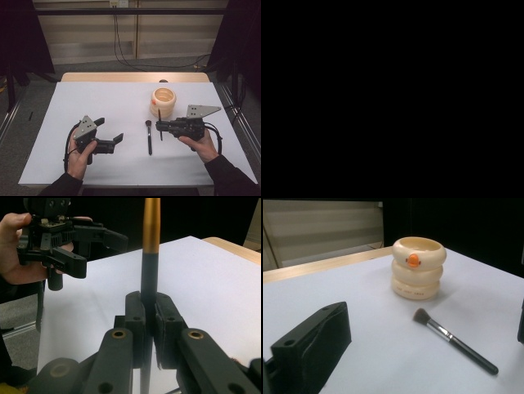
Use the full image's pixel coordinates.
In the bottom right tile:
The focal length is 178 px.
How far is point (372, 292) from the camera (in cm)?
35.2
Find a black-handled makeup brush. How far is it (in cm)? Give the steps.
Location: (455, 341)
Edges: (415, 312), (498, 370)
Size in pixels = sqrt((498 - 415)**2 + (370 - 312)**2) = 101 px
True size ~ 14.3 cm
Distance = focal length * true size / size in pixels = 178 * 14.3 / 101 = 25.2 cm
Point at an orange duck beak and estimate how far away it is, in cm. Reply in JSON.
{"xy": [413, 259], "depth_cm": 29.2}
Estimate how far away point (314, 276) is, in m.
0.376
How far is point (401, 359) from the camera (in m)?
0.233
